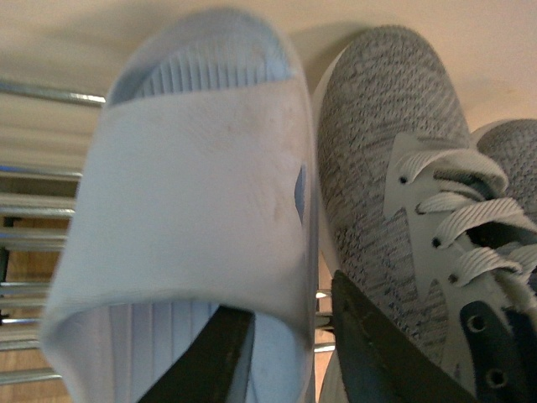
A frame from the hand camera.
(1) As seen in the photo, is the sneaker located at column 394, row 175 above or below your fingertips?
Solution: Above
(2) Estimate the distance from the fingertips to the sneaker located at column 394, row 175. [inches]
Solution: 2.5 in
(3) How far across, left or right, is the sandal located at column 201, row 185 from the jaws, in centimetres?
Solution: Left: 2.6 cm
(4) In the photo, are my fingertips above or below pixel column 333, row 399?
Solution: Above
